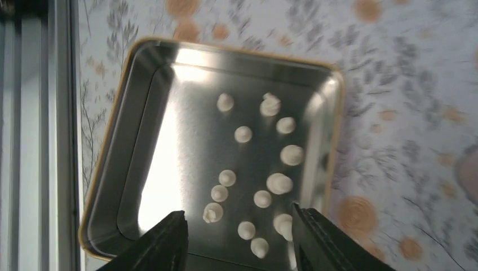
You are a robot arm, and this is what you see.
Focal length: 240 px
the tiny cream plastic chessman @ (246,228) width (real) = 0.7 in
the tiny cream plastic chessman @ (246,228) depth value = 8.7 in
